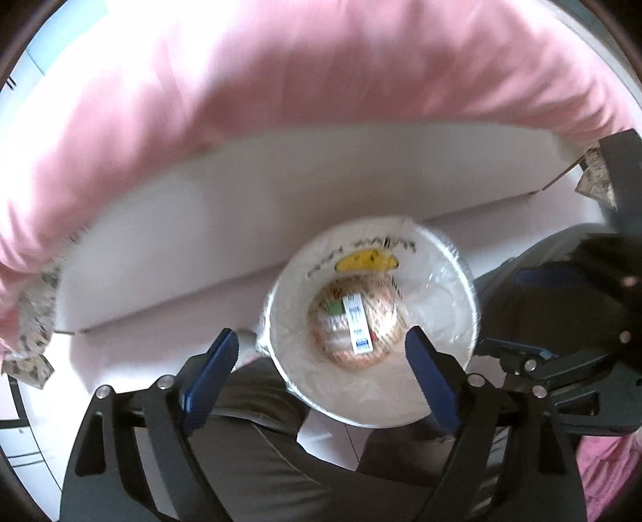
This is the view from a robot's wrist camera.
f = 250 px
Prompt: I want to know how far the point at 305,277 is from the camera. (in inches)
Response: approx. 13.7 inches

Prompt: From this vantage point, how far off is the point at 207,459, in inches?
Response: approx. 4.4 inches

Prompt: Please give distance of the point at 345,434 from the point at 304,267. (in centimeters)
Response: approx. 43.4 centimeters

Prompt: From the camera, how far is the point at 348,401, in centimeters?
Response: approx. 27.9 centimeters

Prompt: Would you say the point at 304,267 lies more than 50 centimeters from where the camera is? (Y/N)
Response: N

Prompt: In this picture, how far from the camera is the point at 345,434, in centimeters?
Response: approx. 48.2 centimeters

